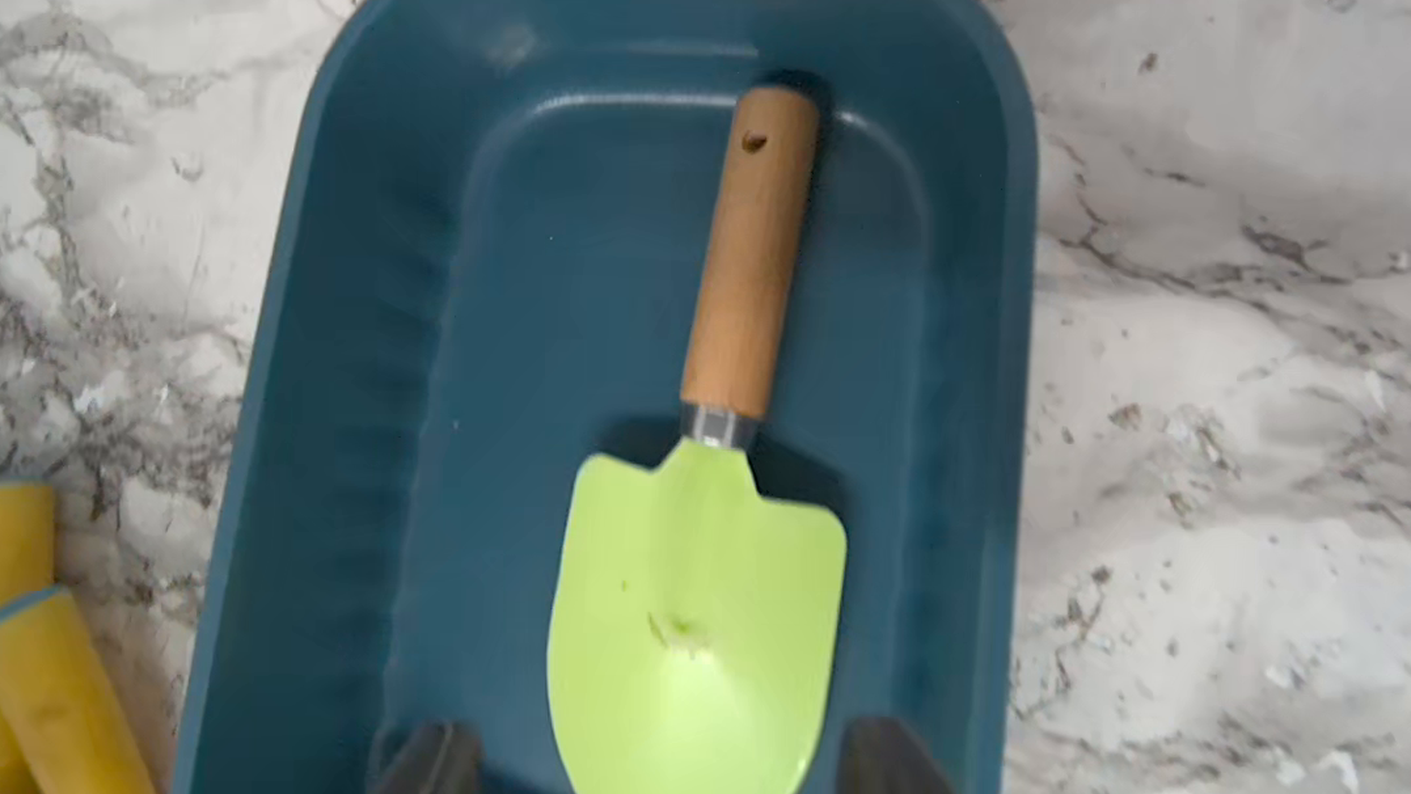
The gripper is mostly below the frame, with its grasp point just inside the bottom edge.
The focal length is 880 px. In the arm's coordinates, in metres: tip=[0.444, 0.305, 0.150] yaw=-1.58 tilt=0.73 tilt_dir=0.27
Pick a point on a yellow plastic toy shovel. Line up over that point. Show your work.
Yellow plastic toy shovel: pixel (693, 611)
Where the gripper would land: (760, 633)
Gap right in the image ≈ -0.016 m
Gap up in the image ≈ 0.005 m
Image right, in the arm's axes = (cos(yaw), sin(yaw)) = (cos(-1.58), sin(-1.58)) = (-0.009, -1.000)
Image up, in the arm's axes = (-sin(yaw), cos(yaw)) = (1.000, -0.009)
Move = gap right · image right + gap up · image up = -0.016 · (-0.009, -1.000) + 0.005 · (1.000, -0.009) = (0.005, 0.016) m
New position = tip + move = (0.444, 0.305) + (0.005, 0.016) = (0.449, 0.321) m
Length of the move = √(0.005² + 0.016²) = 0.017 m
Lined up before moving (within 0.02 m)? 0.017 < 0.02, so yes
